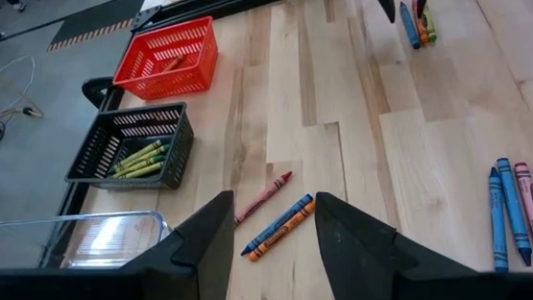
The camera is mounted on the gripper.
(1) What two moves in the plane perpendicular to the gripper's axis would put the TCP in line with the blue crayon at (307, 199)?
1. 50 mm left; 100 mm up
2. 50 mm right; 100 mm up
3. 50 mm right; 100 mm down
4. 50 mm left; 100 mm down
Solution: 3.
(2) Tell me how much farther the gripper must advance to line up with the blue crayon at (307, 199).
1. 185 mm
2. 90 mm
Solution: 1.
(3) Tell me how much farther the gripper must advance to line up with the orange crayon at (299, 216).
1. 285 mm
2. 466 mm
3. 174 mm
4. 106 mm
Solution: 3.
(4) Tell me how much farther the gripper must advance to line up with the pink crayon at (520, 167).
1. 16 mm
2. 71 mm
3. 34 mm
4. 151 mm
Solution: 4.
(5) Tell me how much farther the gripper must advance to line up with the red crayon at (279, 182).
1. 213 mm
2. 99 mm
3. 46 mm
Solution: 1.
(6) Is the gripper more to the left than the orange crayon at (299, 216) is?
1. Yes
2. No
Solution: 1.
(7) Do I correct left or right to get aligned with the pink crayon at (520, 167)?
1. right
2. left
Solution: 1.
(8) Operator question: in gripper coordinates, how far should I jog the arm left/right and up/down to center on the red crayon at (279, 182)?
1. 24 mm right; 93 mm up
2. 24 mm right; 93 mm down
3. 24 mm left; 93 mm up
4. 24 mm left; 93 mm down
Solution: 2.
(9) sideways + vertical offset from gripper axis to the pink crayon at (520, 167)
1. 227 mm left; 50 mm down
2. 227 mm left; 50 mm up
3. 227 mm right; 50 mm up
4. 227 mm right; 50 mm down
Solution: 4.
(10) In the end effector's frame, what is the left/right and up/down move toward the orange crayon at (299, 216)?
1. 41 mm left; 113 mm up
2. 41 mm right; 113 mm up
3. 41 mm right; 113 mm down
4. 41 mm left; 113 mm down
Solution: 3.
